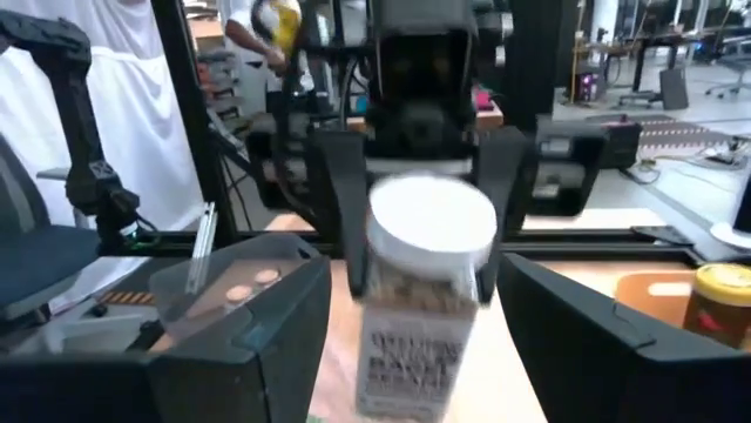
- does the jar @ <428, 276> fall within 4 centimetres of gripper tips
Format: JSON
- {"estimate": true}
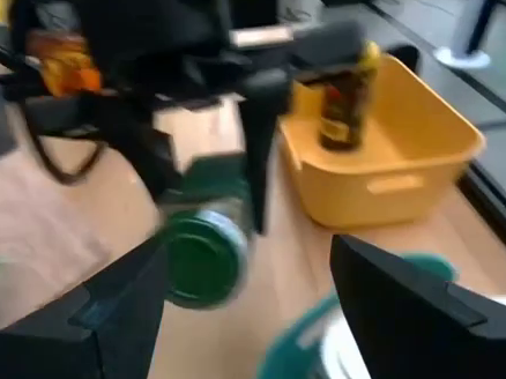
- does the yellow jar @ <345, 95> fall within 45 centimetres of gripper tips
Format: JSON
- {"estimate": true}
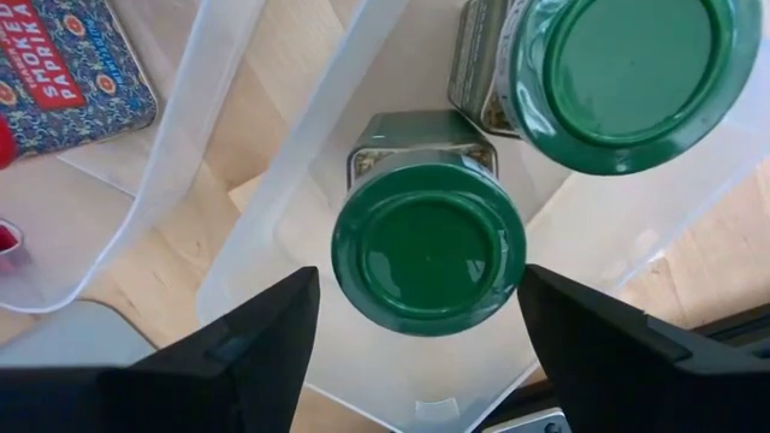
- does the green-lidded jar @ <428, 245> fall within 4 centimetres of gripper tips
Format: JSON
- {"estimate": true}
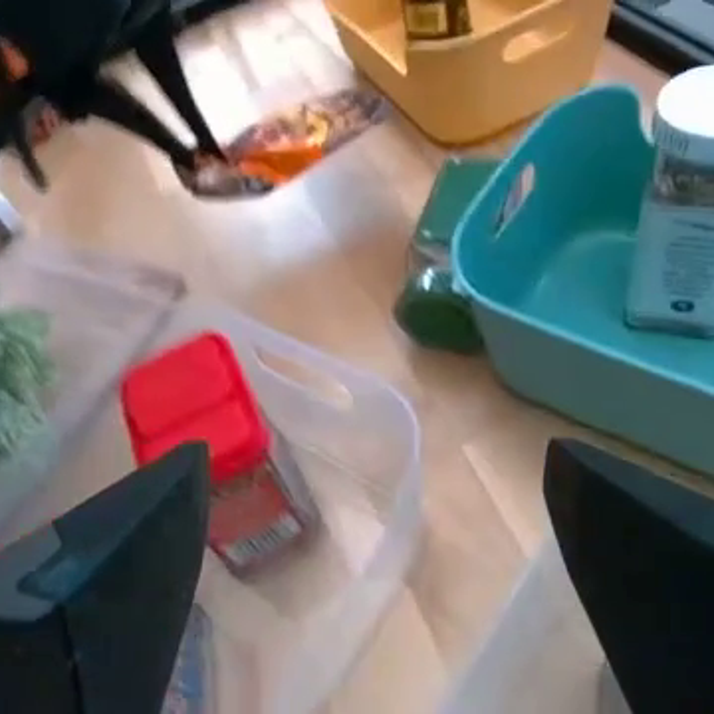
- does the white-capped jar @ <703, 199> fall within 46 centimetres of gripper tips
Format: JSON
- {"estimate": true}
